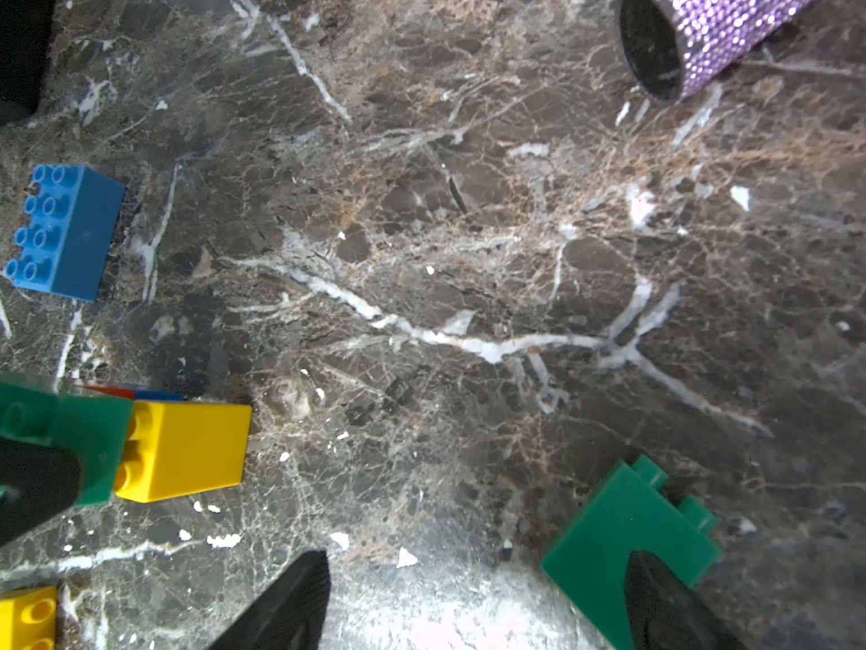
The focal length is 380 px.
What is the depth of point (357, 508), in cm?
15.0
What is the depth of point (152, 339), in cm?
19.3
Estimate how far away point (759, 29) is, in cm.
11.2
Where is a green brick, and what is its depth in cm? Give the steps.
Location: (628, 520)
Edge pixels: (580, 610), (673, 506)
Apparent size = √((673 − 580)² + (610 − 506)²) = 140 px
Physical size ≈ 3.9 cm
Distance from the camera = focal length × physical size / apparent size = 380 × 3.9 / 140 = 10.6 cm
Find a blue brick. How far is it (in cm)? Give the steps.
Location: (72, 211)
Edge pixels: (47, 292), (81, 166)
Apparent size = √((81 − 47)² + (292 − 166)²) = 131 px
Physical size ≈ 6.3 cm
Distance from the camera = focal length × physical size / apparent size = 380 × 6.3 / 131 = 18.3 cm
